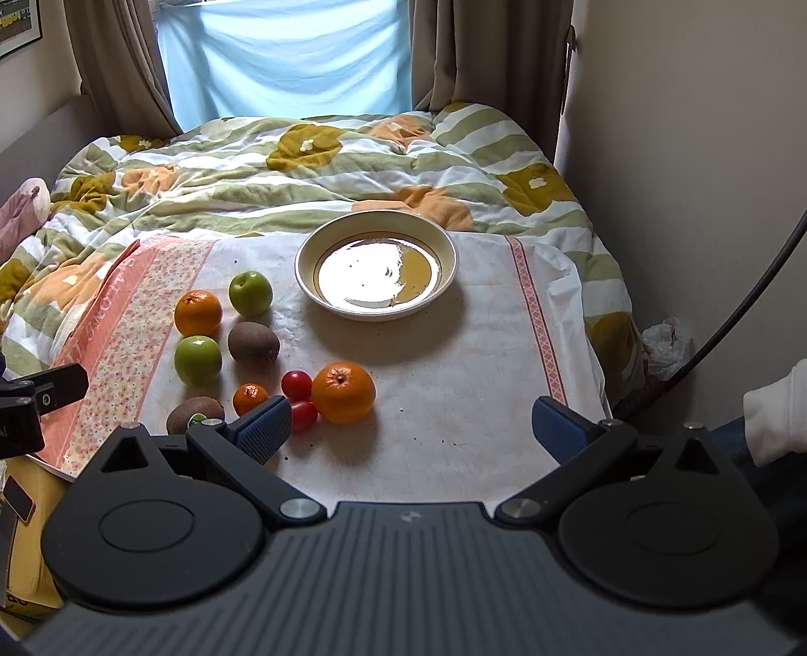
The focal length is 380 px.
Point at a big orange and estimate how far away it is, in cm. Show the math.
Pixel: (343, 390)
Endpoints: (325, 366), (360, 418)
Apparent span = sqrt((360 - 325)^2 + (418 - 366)^2) = 63 px
Physical span ≈ 5.7 cm
Depth = focal length * physical span / apparent span = 380 * 5.7 / 63 = 34.4 cm
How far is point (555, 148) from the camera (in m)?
1.389
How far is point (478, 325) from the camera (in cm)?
42.4
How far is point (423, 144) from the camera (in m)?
1.120
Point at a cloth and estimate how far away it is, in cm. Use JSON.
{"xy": [500, 55], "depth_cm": 110.4}
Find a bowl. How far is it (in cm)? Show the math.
Pixel: (371, 265)
Endpoints: (295, 265), (456, 265)
Apparent span = 456 - 295 = 161 px
Physical span ≈ 19.5 cm
Depth = focal length * physical span / apparent span = 380 * 19.5 / 161 = 46.0 cm
